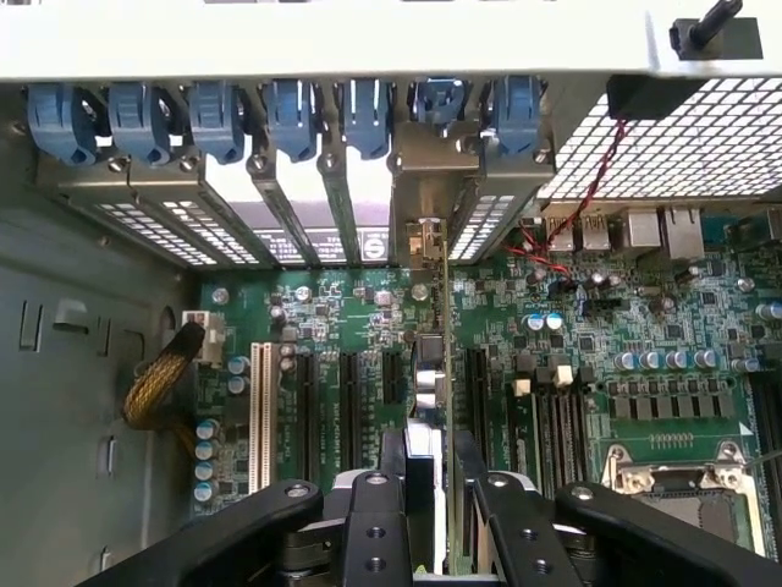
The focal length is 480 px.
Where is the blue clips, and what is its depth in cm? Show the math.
Location: (295, 116)
Edges: (267, 123), (312, 118)
Apparent span = √((312 - 267)² + (123 - 118)²) = 45 px
Actual span ≈ 1.2 cm
Distance = focal length · actual span / apparent span = 480 · 1.2 / 45 = 12.8 cm
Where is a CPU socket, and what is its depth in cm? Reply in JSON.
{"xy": [679, 484], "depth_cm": 22.7}
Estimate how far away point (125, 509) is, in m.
0.18
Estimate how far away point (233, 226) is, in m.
0.18
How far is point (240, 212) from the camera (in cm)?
16.7
